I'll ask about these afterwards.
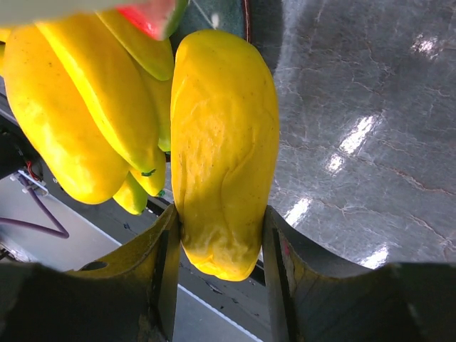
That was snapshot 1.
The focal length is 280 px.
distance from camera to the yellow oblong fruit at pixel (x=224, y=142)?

105 mm

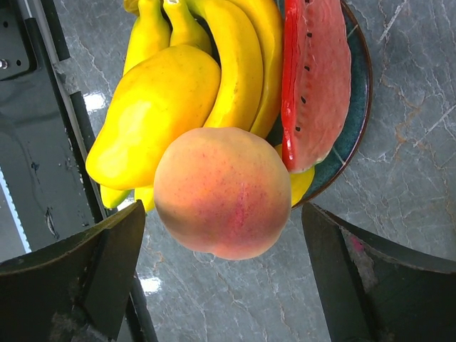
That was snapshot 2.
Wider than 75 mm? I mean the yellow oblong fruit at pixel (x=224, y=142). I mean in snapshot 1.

No

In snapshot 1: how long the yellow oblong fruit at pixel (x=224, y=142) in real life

112 mm

